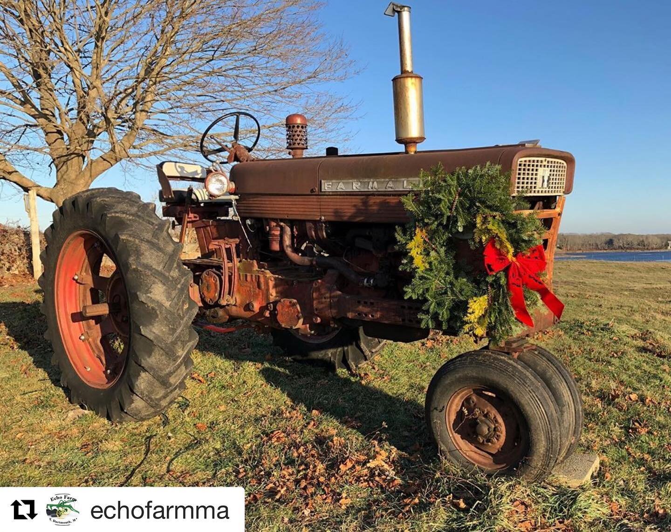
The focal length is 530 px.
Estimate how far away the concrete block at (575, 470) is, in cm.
286.7
